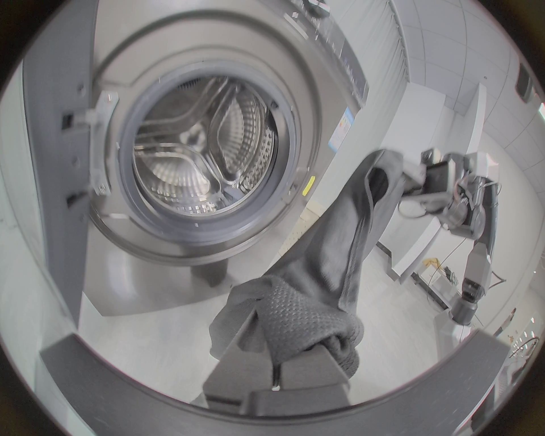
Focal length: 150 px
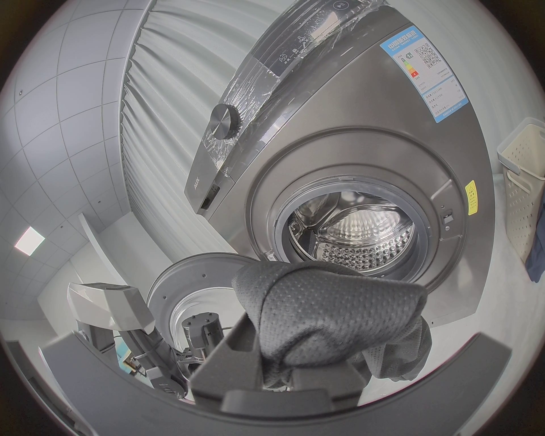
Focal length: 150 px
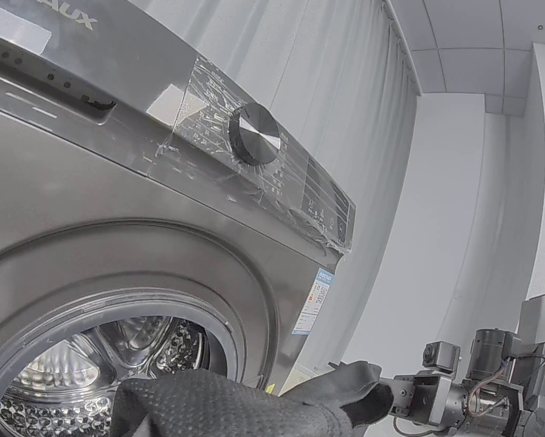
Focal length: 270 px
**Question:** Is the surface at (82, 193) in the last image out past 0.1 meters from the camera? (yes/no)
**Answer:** yes

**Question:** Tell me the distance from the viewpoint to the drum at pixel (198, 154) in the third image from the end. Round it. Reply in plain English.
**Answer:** The camera is 0.45 meters from the drum at pixel (198, 154) in the third image from the end.

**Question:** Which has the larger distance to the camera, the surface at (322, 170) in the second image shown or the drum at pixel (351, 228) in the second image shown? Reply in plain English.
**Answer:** That's the drum at pixel (351, 228) in the second image shown.

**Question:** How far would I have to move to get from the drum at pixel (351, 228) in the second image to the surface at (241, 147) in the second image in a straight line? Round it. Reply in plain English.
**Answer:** Roughly 0.51 meters in a straight line.

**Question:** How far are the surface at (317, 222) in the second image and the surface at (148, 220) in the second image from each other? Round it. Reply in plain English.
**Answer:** roughly 3.66 meters

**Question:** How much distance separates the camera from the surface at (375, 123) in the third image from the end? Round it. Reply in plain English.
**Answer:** It's roughly 1.42 meters from the lens.

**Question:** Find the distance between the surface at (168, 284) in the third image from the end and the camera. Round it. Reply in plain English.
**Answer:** Roughly 0.31 meters from the viewpoint.

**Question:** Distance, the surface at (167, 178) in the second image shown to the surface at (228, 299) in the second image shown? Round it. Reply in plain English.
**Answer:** Just about 1.56 meters.

